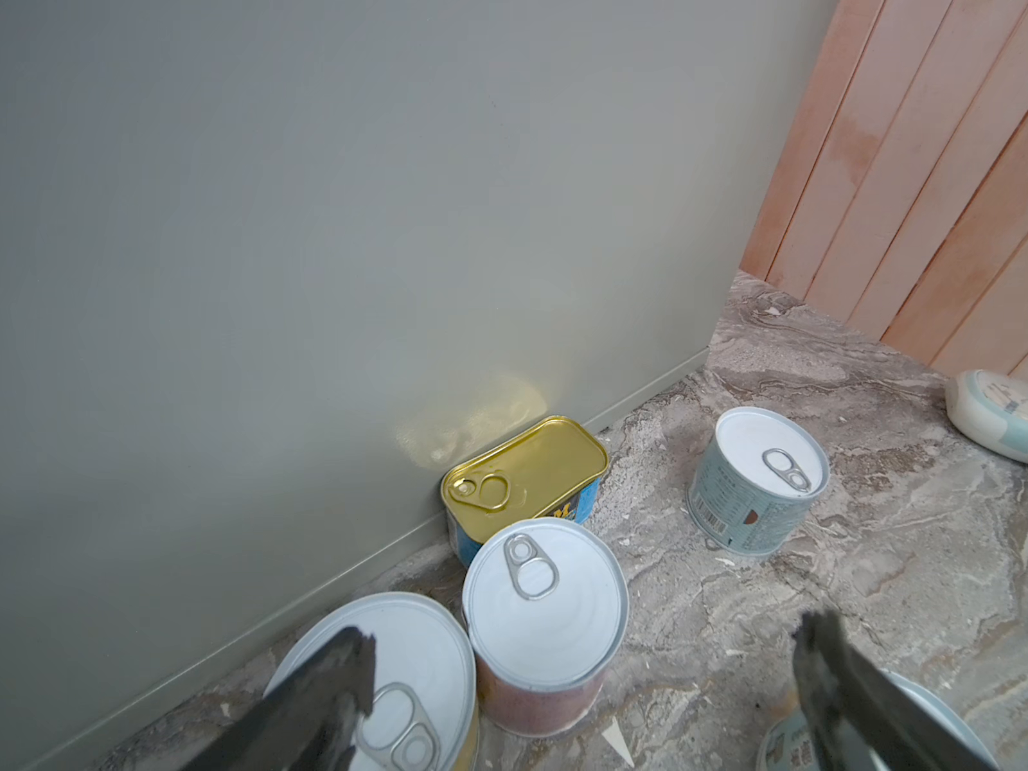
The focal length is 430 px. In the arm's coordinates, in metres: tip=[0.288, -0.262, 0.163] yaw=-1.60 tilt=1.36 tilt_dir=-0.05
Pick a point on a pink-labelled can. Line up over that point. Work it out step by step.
Pink-labelled can: at (544, 604)
Spot straight below the gripper: below the image
Error right in the image: about -0.004 m
Error up in the image: about 0.055 m
Image right, in the arm's axes = (cos(yaw), sin(yaw)) = (cos(-1.60), sin(-1.60)) = (-0.029, -1.000)
Image up, in the arm's axes = (-sin(yaw), cos(yaw)) = (1.000, -0.029)
Move = error right * image right + error up * image up = -0.004 * (-0.029, -1.000) + 0.055 * (1.000, -0.029) = (0.055, 0.002) m
Goal = tip + move = (0.288, -0.262) + (0.055, 0.002) = (0.343, -0.260) m
Distance to move = sqrt(0.055^2 + 0.002^2) = 0.055 m
Lined up before moving (within 0.02 m)? 0.055 >= 0.02, so no
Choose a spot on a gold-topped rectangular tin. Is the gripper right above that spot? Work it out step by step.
Gold-topped rectangular tin: at (526, 471)
Spot straight below the gripper: below the image
Error right in the image: about -0.019 m
Error up in the image: about 0.137 m
Image right, in the arm's axes = (cos(yaw), sin(yaw)) = (cos(-1.60), sin(-1.60)) = (-0.029, -1.000)
Image up, in the arm's axes = (-sin(yaw), cos(yaw)) = (1.000, -0.029)
Move = error right * image right + error up * image up = -0.019 * (-0.029, -1.000) + 0.137 * (1.000, -0.029) = (0.138, 0.015) m
Goal = tip + move = (0.288, -0.262) + (0.138, 0.015) = (0.426, -0.247) m
Distance to move = sqrt(0.138^2 + 0.015^2) = 0.139 m
Lined up (within 0.02 m)? 0.139 >= 0.02, so no
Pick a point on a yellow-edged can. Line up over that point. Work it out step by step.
Yellow-edged can: at (416, 660)
Spot straight below the gripper: below the image
Error right in the image: about -0.054 m
Error up in the image: about 0.031 m
Image right, in the arm's axes = (cos(yaw), sin(yaw)) = (cos(-1.60), sin(-1.60)) = (-0.029, -1.000)
Image up, in the arm's axes = (-sin(yaw), cos(yaw)) = (1.000, -0.029)
Move = error right * image right + error up * image up = -0.054 * (-0.029, -1.000) + 0.031 * (1.000, -0.029) = (0.033, 0.053) m
Goal = tip + move = (0.288, -0.262) + (0.033, 0.053) = (0.321, -0.209) m
Distance to move = sqrt(0.033^2 + 0.053^2) = 0.062 m
Lined up before moving (within 0.02 m)? 0.062 >= 0.02, so no
